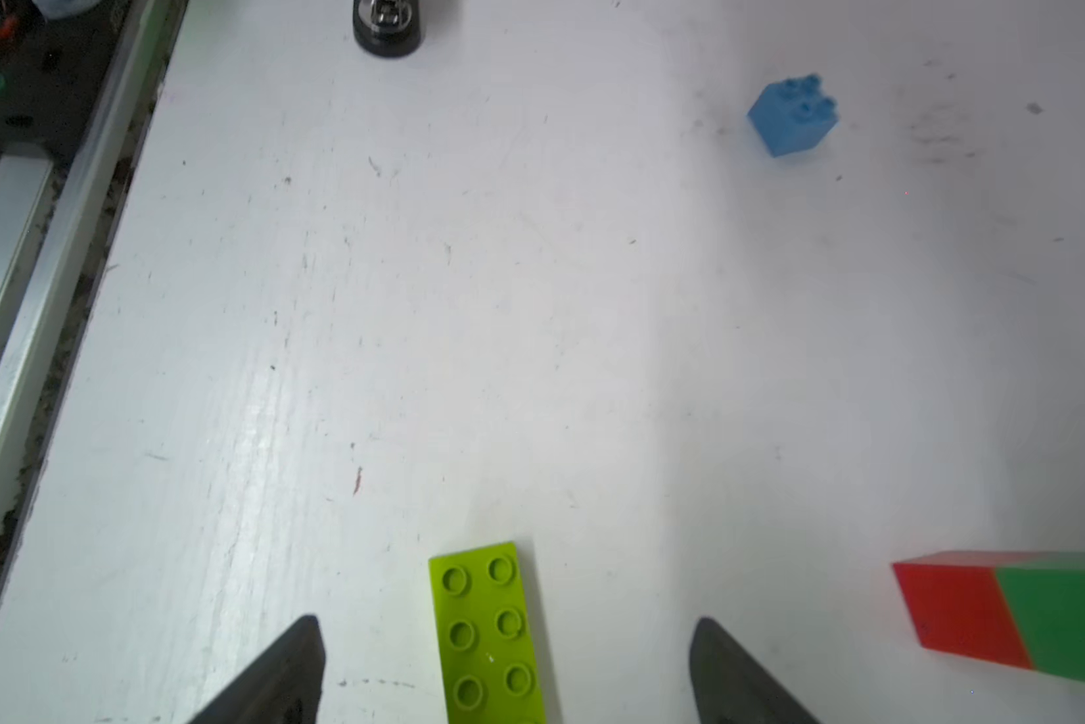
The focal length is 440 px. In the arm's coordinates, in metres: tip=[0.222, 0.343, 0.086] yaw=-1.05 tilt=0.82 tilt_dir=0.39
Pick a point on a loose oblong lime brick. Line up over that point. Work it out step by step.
Loose oblong lime brick: at (491, 659)
Going straight down, the gripper lands at: (473, 611)
Offset right in the picture ~ 0.007 m
Offset up in the picture ~ -0.014 m
Picture right, in the arm's axes = (cos(yaw), sin(yaw)) = (cos(-1.05), sin(-1.05)) = (0.498, -0.867)
Picture up, in the arm's axes = (-sin(yaw), cos(yaw)) = (0.867, 0.498)
Move = offset right * picture right + offset up * picture up = 0.007 * (0.498, -0.867) + (-0.014) * (0.867, 0.498) = (-0.009, -0.013) m
Goal = tip + move = (0.222, 0.343) + (-0.009, -0.013) = (0.213, 0.330) m
Distance to move = sqrt((-0.009)**2 + (-0.013)**2) = 0.016 m
Lined up before moving (within 0.02 m)? 0.016 < 0.02, so yes
